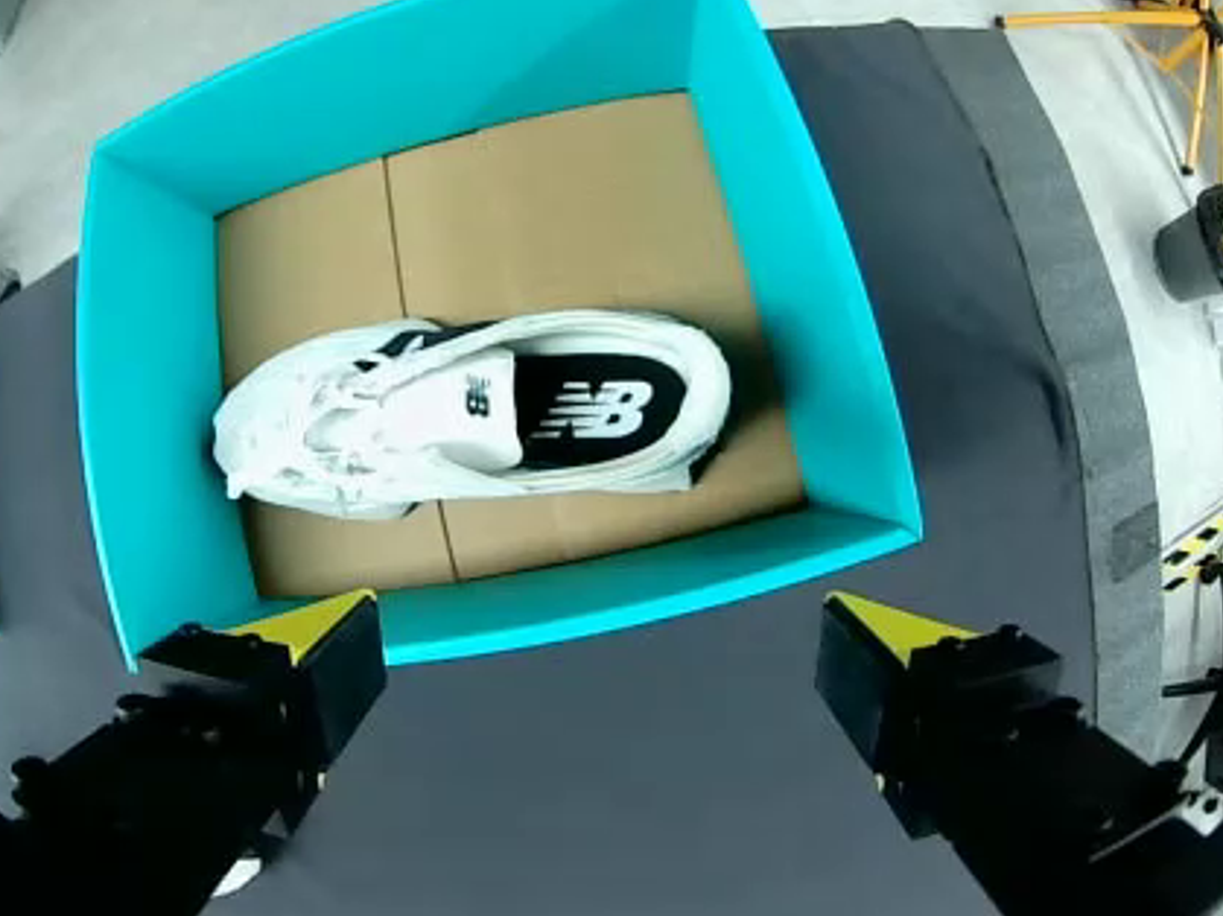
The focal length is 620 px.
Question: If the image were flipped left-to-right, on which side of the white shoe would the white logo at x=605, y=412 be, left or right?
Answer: left

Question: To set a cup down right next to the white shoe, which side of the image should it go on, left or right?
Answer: left

